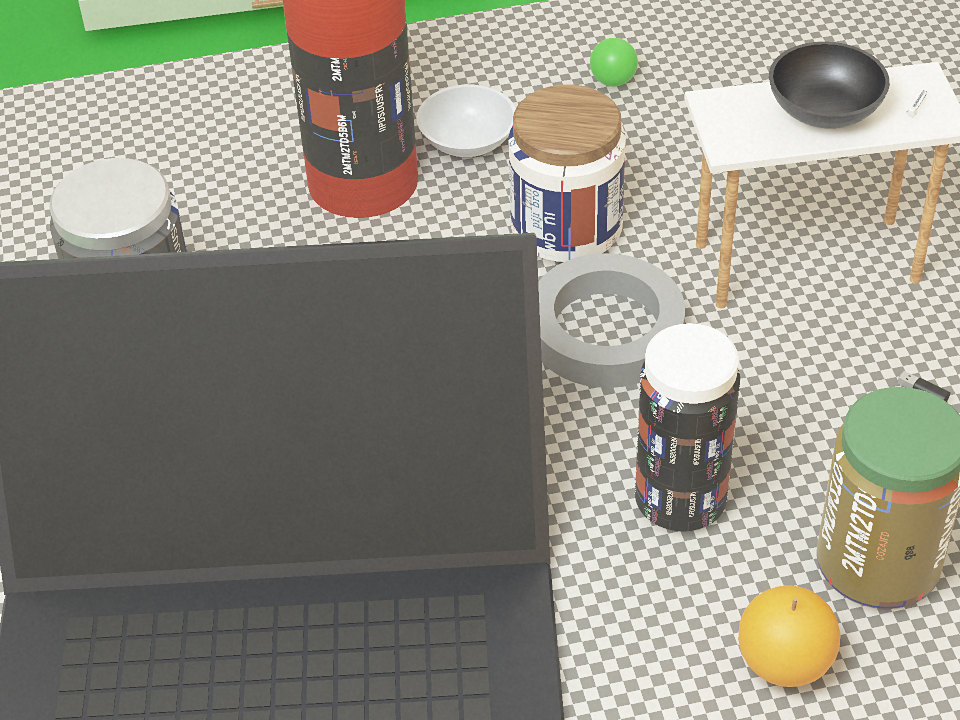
How far does the jar at column 686, row 426 lie from the point of view of this shot? Use meters.
about 1.102 meters
How far into the scene is the bowl at column 828, row 83, counting from the camera? Use meters.
about 1.261 meters
From the jar at column 686, row 426, how far is the bowl at column 828, row 83? Use meters.
about 0.307 meters
